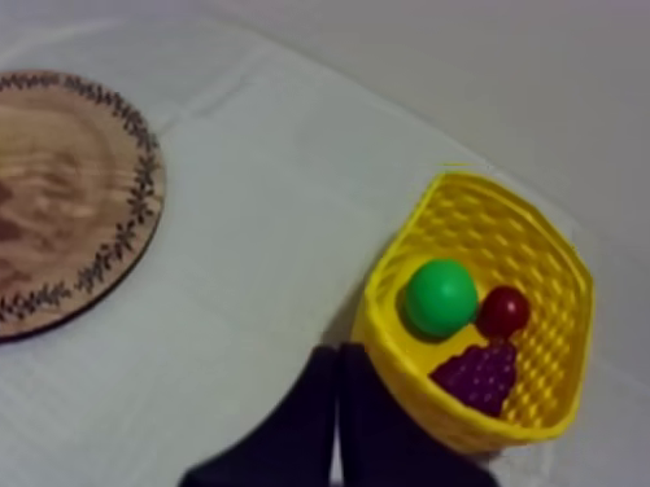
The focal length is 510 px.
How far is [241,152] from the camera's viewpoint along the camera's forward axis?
49.0cm

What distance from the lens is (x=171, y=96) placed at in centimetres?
50.5

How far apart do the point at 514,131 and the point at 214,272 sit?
41.5 cm

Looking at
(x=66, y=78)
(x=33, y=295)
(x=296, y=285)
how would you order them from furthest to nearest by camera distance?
(x=66, y=78)
(x=296, y=285)
(x=33, y=295)

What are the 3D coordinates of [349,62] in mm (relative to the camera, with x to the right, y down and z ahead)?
(30, -232, 617)

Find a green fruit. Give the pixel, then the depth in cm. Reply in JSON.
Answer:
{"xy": [440, 298], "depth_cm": 40.8}

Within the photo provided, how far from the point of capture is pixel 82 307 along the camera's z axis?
1.107ft

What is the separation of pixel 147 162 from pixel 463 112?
1.274 feet

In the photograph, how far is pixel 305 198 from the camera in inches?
18.97

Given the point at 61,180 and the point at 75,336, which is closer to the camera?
the point at 75,336

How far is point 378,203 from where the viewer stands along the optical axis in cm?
51.1

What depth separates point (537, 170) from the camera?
0.61 m

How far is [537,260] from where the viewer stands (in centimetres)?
44.0

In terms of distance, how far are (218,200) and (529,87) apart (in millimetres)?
391

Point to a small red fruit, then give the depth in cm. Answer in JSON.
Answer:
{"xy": [504, 311], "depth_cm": 43.1}

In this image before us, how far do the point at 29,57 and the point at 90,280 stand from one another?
310 millimetres

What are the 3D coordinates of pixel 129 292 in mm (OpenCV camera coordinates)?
(-152, 37, 369)

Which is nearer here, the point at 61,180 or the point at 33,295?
the point at 33,295

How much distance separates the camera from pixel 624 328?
1.752 feet
